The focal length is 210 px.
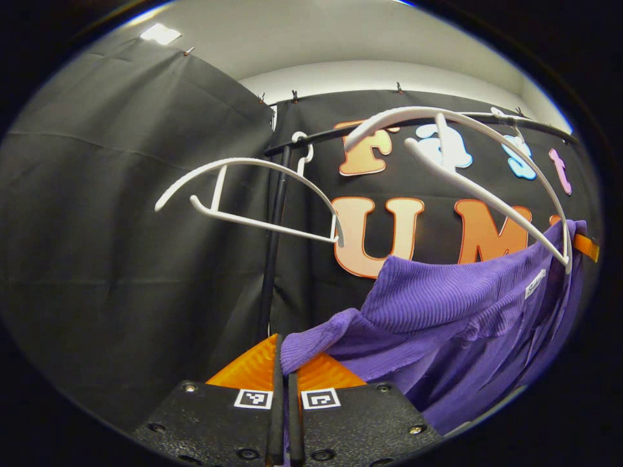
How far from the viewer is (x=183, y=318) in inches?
18.60

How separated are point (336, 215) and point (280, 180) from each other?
0.513 ft

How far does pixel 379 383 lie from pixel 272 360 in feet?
0.198

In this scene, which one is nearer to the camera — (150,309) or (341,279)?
(150,309)

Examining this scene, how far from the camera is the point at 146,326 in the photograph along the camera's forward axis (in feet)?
1.187

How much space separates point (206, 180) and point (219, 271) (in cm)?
34.6

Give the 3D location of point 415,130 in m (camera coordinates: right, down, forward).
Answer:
(0.438, -0.473, 0.669)

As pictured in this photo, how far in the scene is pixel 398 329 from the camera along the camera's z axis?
0.408 ft

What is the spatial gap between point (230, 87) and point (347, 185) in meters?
0.744

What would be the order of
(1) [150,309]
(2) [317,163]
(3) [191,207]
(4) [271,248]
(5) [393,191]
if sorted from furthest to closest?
(2) [317,163] → (5) [393,191] → (3) [191,207] → (1) [150,309] → (4) [271,248]

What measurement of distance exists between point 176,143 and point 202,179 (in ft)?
0.543

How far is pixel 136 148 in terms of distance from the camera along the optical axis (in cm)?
36.6

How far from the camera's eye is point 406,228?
0.651 metres

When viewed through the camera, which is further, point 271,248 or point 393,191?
point 393,191

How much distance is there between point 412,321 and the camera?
12.0 centimetres

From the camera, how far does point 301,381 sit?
76 mm

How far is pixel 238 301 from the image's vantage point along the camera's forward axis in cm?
67.9

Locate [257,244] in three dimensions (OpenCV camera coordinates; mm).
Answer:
(-214, 49, 810)

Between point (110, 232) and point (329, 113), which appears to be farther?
point (329, 113)

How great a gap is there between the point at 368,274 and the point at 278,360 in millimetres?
627

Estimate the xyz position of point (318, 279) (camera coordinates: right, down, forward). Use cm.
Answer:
(3.0, 19.5, 76.2)

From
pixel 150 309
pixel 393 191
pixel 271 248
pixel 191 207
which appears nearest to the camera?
pixel 271 248

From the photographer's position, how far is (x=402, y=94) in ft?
2.315
